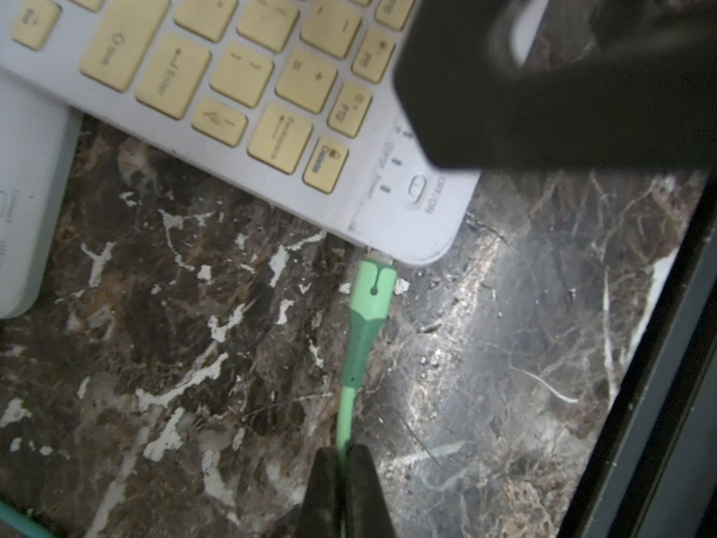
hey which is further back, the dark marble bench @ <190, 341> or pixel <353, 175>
The dark marble bench @ <190, 341>
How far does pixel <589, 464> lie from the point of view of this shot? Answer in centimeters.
13.9 centimeters
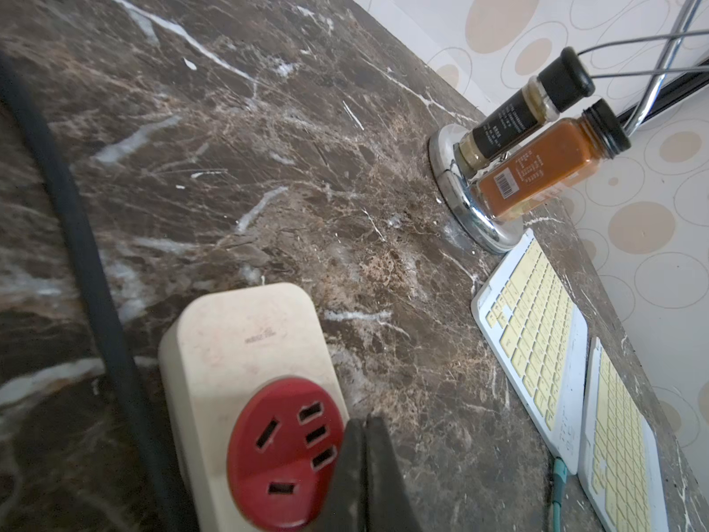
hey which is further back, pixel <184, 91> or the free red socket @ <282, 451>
Pixel <184, 91>
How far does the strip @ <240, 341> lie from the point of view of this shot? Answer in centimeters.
9.0 centimeters
